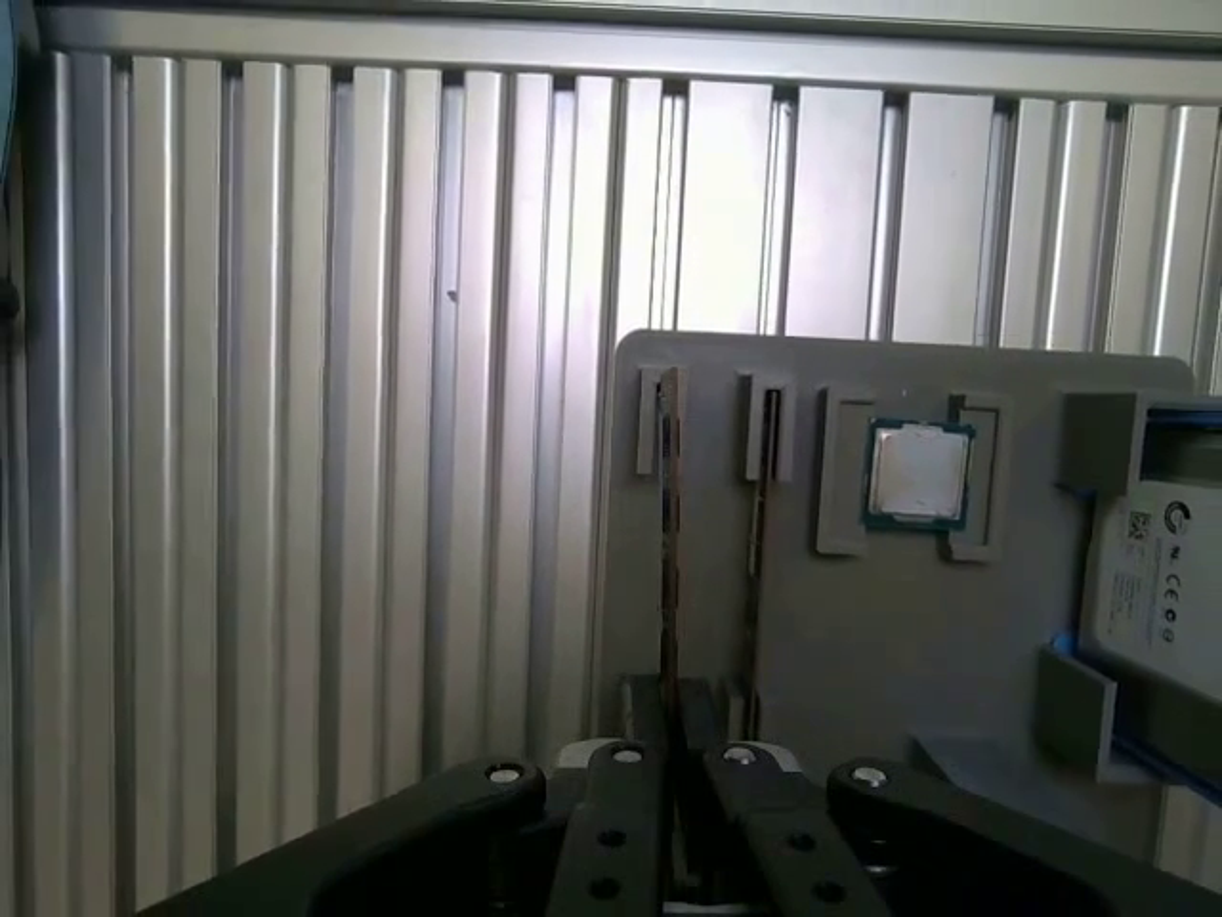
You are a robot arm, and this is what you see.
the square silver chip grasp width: 0.032 m
